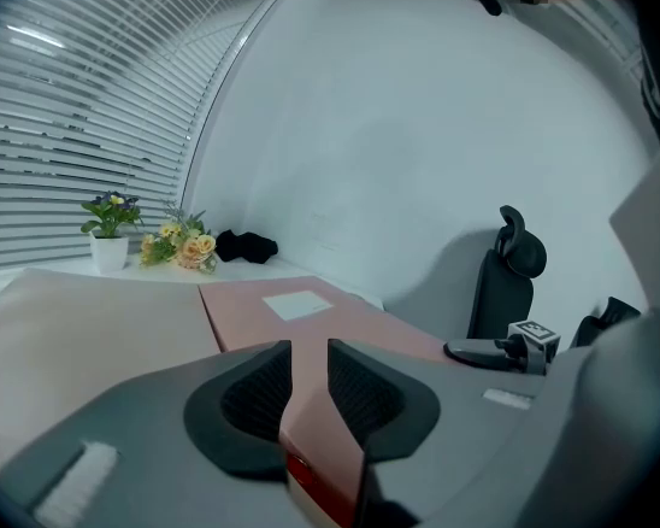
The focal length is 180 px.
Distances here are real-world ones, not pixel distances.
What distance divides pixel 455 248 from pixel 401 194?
0.870 feet

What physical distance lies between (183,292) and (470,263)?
765 mm

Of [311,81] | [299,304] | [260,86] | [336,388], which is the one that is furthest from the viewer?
[311,81]

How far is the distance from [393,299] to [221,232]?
664mm

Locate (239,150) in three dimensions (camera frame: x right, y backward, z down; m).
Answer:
(-0.308, -0.506, -0.388)

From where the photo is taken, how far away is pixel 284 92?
0.563 meters

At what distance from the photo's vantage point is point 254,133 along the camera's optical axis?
533 millimetres

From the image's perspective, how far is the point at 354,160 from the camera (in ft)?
1.907

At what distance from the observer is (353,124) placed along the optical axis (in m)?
0.556

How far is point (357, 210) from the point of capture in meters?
0.610

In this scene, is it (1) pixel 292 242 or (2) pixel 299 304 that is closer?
(2) pixel 299 304

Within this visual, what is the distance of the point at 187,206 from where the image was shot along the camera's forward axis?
412mm

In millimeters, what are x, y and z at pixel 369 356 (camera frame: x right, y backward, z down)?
(21, -91, 49)

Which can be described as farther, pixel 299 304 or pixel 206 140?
pixel 206 140

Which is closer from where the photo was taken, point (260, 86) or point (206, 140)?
point (206, 140)

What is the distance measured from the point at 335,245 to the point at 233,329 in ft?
1.710

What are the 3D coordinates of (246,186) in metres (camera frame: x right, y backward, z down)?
(-0.323, -0.622, -0.300)

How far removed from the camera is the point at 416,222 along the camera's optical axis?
1.902 feet

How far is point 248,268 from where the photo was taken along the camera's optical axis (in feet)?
1.636

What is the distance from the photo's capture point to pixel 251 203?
67.5cm

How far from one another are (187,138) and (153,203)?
21.0 cm

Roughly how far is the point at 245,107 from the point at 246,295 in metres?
0.625

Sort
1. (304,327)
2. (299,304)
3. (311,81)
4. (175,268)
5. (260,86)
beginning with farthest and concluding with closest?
1. (311,81)
2. (260,86)
3. (175,268)
4. (299,304)
5. (304,327)
